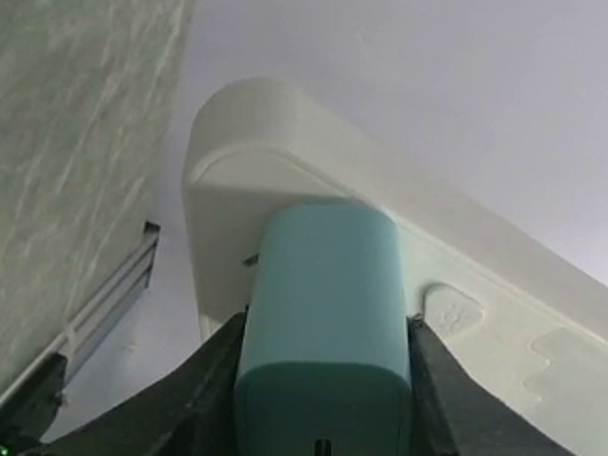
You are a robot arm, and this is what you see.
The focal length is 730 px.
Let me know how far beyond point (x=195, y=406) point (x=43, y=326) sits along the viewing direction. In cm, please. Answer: By about 43.5 cm.
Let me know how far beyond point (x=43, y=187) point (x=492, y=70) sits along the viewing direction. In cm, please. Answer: By about 15.1 cm.
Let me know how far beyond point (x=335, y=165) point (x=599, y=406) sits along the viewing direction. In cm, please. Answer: By about 2.3 cm.
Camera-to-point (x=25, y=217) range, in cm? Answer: Roughly 43.8 cm from the viewpoint.
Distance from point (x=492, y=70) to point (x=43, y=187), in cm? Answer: Around 36.1 cm.
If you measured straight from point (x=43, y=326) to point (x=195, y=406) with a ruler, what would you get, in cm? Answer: Roughly 46.9 cm.
